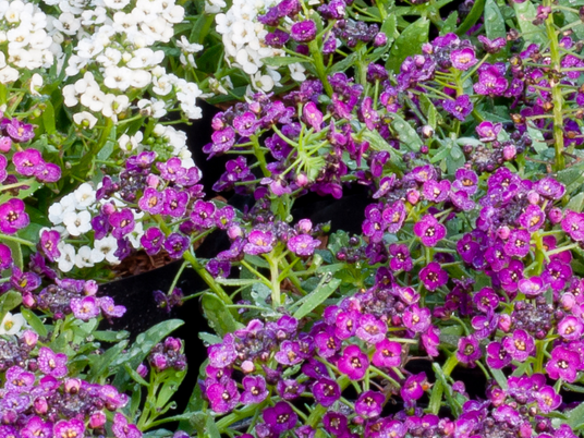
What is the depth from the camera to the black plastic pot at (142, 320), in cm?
315.4
